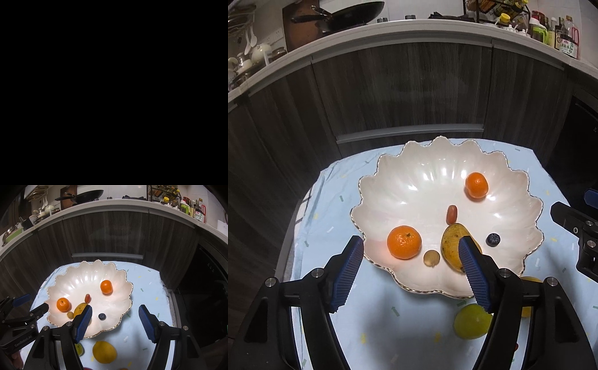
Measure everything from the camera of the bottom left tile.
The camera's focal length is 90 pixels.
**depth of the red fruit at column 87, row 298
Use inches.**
About 11 inches.

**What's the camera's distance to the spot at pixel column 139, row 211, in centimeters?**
Maybe 37 centimeters.

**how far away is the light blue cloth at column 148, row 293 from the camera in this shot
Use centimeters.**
It's roughly 30 centimeters from the lens.

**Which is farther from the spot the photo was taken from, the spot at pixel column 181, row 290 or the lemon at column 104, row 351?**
It would be the spot at pixel column 181, row 290.

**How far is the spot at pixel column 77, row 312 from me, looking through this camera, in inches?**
The spot at pixel column 77, row 312 sits about 9 inches away.

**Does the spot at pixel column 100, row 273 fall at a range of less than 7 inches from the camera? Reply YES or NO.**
NO

